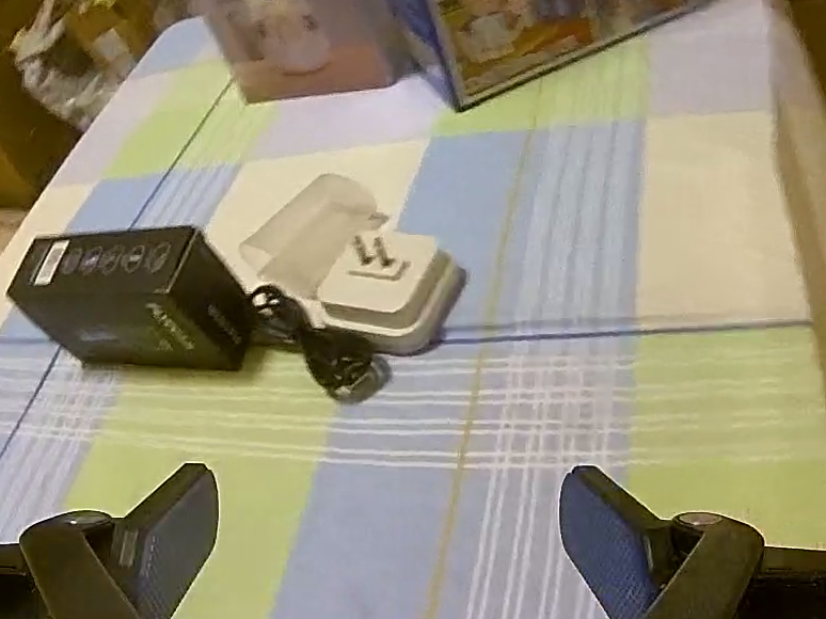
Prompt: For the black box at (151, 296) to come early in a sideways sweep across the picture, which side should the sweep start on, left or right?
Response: left

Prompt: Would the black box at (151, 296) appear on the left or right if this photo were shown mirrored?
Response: right

